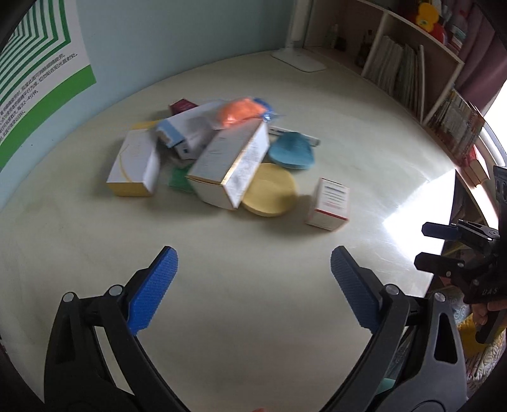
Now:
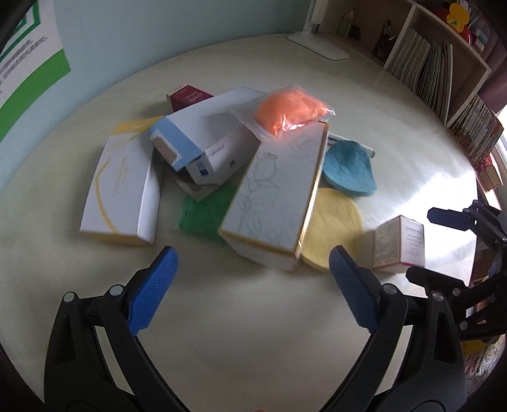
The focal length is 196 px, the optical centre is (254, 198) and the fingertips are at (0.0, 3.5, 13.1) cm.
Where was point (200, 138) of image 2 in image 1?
[184, 130]
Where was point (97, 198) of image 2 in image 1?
[120, 163]
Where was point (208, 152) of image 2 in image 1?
[188, 138]
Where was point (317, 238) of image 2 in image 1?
[255, 193]
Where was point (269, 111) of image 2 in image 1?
[223, 113]
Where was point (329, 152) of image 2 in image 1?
[277, 141]
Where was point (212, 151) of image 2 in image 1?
[190, 137]
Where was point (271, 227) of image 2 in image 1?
[212, 172]
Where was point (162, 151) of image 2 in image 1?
[162, 138]
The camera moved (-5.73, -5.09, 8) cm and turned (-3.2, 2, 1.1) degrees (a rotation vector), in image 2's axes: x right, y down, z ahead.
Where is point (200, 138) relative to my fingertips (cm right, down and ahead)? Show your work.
In image 1: (184, 130)
Lens distortion: too large to triangulate
Estimated depth ≈ 13.5 cm
Right of the camera ≈ -4.0 cm
Down from the camera ≈ -4.4 cm
From the fingertips = (right, down, depth) - fingertips = (-4.0, -4.4, 13.5) - (0.0, 3.5, 13.1) = (-4.0, -7.9, 0.4) cm
Is that point where the fingertips would close? no
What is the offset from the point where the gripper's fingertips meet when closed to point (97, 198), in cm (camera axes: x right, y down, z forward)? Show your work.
In image 1: (120, 163)
Lens distortion: too large to triangulate
Estimated depth ≈ 11.7 cm
Right of the camera ≈ -12.3 cm
Down from the camera ≈ 0.0 cm
From the fingertips = (right, down, depth) - fingertips = (-12.3, 0.0, 11.7) - (0.0, 3.5, 13.1) = (-12.3, -3.5, -1.4) cm
Is that point where the fingertips would close? no
